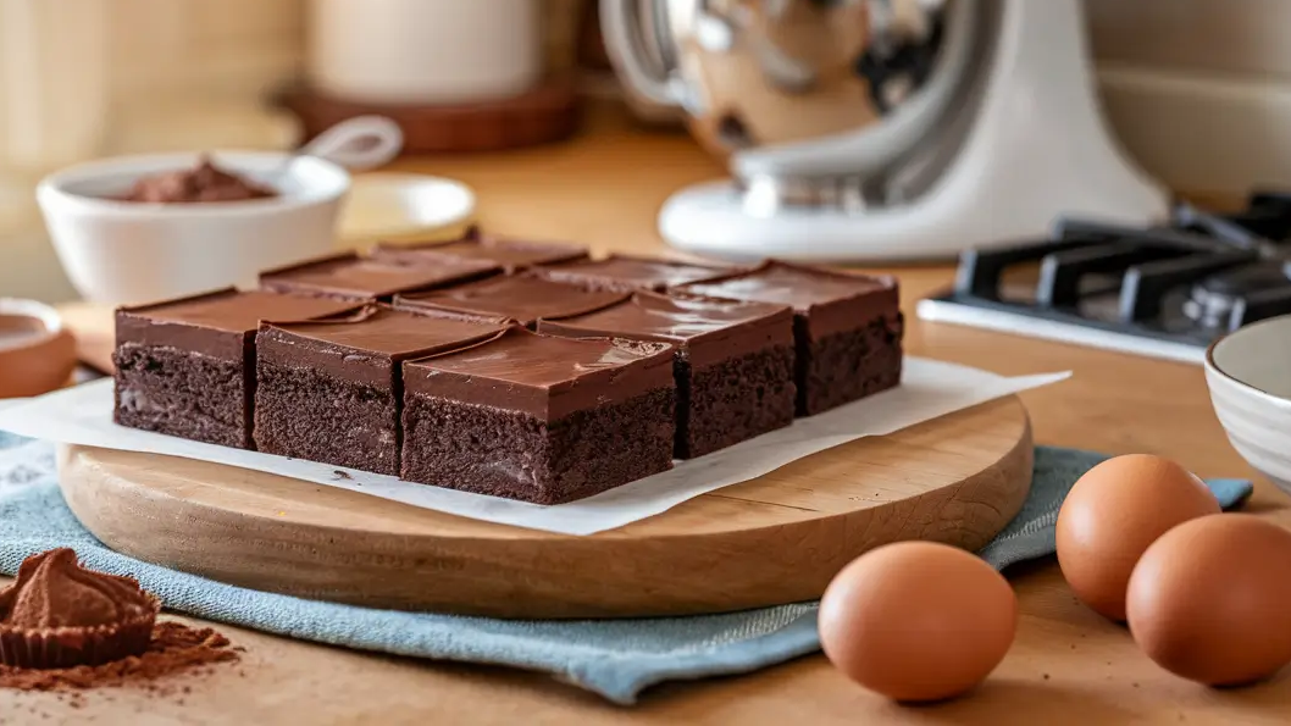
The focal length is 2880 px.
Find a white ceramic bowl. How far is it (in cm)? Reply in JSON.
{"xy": [186, 232], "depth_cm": 125.9}
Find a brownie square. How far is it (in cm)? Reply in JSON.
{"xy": [541, 417], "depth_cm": 97.0}
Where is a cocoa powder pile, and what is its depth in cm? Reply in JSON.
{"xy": [44, 616], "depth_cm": 91.9}
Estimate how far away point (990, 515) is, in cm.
102.9
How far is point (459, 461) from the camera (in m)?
0.994
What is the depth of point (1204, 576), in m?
0.888
